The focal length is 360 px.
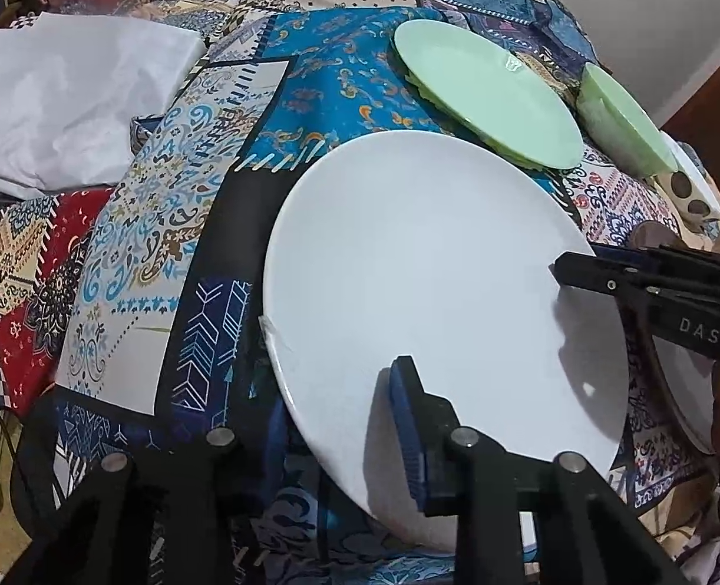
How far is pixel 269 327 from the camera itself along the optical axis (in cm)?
10.5

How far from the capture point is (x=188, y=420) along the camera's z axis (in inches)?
4.57

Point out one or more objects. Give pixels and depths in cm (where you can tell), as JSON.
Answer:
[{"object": "pale green plate", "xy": [486, 92], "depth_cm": 25.1}, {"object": "large white plate", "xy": [432, 280], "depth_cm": 15.1}, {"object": "folded white cloth", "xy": [50, 92]}, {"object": "green bowl", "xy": [622, 121], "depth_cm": 22.6}]

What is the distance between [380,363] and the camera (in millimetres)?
126

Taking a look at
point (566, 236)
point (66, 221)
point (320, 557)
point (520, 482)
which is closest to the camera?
point (520, 482)

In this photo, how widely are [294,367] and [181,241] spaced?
93 mm

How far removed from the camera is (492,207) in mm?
176

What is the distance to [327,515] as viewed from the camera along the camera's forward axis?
0.371 feet

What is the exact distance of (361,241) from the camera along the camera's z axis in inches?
5.44

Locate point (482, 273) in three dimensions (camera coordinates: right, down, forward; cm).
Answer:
(5.8, -0.9, 16.3)

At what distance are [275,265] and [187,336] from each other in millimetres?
51

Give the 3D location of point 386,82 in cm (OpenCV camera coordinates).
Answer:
(1.9, -13.7, 20.7)

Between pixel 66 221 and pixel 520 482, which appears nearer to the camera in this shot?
pixel 520 482

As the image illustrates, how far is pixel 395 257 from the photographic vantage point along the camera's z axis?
0.476ft

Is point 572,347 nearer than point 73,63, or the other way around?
point 572,347

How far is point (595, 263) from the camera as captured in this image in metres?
0.16

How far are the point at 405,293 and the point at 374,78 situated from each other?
0.498 feet

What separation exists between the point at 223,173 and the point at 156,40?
339mm
